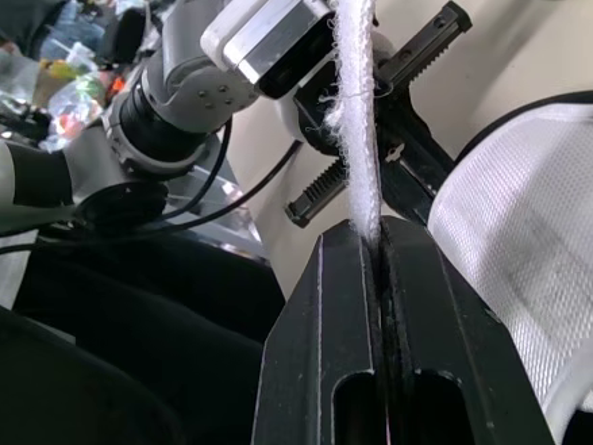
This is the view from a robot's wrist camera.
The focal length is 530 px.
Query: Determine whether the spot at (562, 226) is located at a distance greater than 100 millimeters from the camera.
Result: yes
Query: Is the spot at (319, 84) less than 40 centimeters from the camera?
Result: yes
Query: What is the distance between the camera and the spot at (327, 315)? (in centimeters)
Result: Roughly 6.8 centimeters.
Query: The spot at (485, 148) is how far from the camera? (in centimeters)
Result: Depth: 17.9 centimeters.
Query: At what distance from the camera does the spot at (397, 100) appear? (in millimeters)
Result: Around 228 millimeters.
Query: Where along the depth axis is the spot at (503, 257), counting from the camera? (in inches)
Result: 6.0 inches or so.
